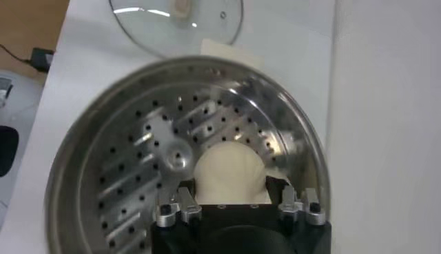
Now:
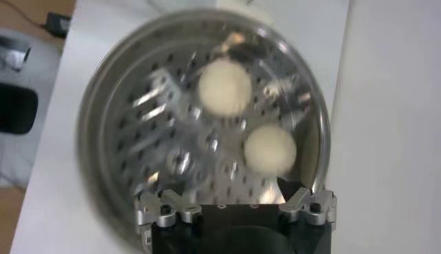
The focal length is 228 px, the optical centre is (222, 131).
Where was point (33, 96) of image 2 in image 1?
[13, 135]
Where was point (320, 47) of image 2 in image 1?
[308, 77]
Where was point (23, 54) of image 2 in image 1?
[4, 91]
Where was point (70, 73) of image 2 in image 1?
[49, 118]
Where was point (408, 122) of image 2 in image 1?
[401, 148]
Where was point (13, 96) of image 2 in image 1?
out of view
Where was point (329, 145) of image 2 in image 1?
[328, 192]
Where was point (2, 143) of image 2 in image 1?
out of view
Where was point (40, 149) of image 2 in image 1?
[12, 204]
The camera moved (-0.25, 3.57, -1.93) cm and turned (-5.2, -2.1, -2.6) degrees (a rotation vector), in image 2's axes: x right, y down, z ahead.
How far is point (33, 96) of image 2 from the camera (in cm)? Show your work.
In image 1: (13, 135)
Lens distortion: small
Without the rotation = (13, 135) rotated by (5.2, 2.1, 2.6) degrees = (28, 105)
Parallax in y = 105 - 96 = 9 px, too small to triangulate
Depth ≈ 79.5 cm
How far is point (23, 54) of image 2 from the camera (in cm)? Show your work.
In image 1: (4, 91)
Lens distortion: small
Without the rotation = (4, 91) rotated by (5.2, 2.1, 2.6) degrees = (17, 61)
Parallax in y = 61 - 54 = 7 px, too small to triangulate
Depth ≈ 81.1 cm
